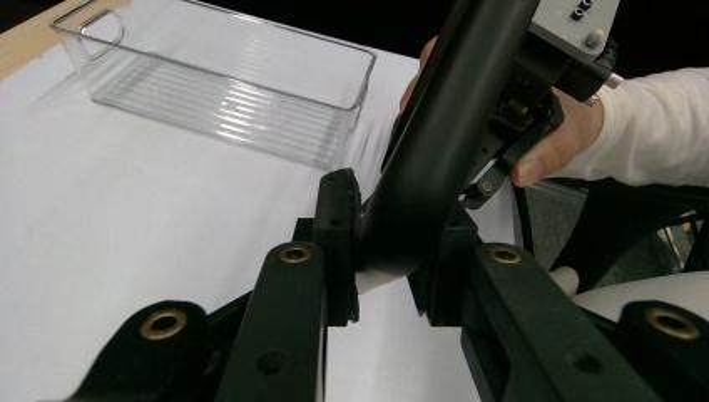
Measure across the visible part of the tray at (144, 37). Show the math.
Physical size ≈ 25.7 cm
Edge pixels: (51, 23), (357, 112)
Size in pixels = √((357 - 51)² + (112 - 23)²) = 319 px
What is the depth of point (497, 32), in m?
0.067
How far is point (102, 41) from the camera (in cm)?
28.7
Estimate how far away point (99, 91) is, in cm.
34.9
